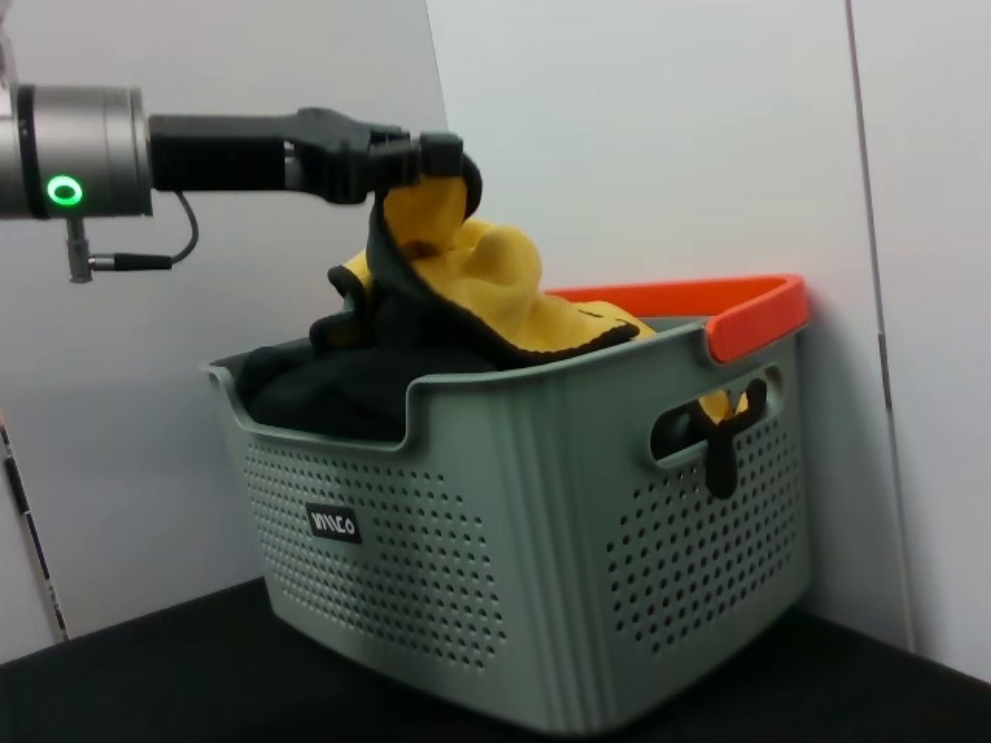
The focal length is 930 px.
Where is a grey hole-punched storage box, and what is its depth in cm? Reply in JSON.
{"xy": [545, 576], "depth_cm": 44.0}
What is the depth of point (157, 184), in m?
0.404
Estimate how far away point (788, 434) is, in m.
0.547
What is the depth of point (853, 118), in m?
0.520
